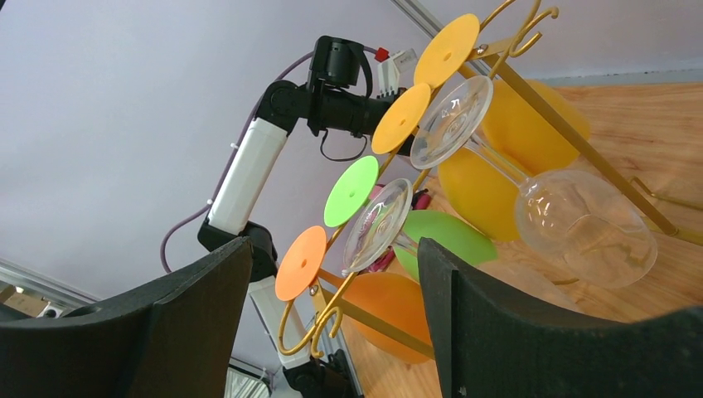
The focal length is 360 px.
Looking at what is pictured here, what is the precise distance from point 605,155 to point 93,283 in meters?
1.086

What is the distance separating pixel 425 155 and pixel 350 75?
31.8 centimetres

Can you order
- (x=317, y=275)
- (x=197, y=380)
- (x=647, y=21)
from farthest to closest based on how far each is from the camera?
1. (x=647, y=21)
2. (x=317, y=275)
3. (x=197, y=380)

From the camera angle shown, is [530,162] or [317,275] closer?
[317,275]

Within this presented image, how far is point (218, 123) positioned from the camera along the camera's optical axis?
0.821 meters

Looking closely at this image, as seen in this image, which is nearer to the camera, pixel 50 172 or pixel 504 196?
pixel 504 196

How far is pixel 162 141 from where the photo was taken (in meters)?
0.805

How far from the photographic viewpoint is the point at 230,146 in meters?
0.840

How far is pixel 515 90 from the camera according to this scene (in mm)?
280

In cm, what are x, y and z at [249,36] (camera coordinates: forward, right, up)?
(78.6, -22.0, 35.6)

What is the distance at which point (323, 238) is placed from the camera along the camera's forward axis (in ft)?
1.041

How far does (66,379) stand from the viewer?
5.4 centimetres

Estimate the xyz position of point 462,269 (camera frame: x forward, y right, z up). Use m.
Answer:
(0.102, 0.033, -0.021)

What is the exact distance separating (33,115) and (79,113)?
84 millimetres

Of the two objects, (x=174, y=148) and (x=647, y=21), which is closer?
(x=647, y=21)

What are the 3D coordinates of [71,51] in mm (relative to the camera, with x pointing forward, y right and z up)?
(719, -564, 296)

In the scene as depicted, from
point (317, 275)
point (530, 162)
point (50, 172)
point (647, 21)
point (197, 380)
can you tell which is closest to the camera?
point (197, 380)

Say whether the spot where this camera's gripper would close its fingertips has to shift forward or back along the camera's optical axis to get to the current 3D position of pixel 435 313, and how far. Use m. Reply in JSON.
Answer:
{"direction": "back", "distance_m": 0.031}

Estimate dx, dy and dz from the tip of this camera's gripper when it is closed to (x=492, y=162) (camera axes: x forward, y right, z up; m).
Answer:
(0.078, 0.098, 0.042)

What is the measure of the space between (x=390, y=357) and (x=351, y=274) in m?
0.505

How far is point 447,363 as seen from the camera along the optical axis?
105 millimetres

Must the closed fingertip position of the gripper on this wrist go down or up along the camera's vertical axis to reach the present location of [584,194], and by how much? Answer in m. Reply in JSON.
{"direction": "up", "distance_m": 0.021}

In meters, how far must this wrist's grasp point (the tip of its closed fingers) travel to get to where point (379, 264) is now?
0.722

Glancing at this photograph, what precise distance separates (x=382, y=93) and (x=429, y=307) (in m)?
0.487

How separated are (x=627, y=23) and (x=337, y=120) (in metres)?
0.441

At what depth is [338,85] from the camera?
515mm

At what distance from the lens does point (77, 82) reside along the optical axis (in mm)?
736
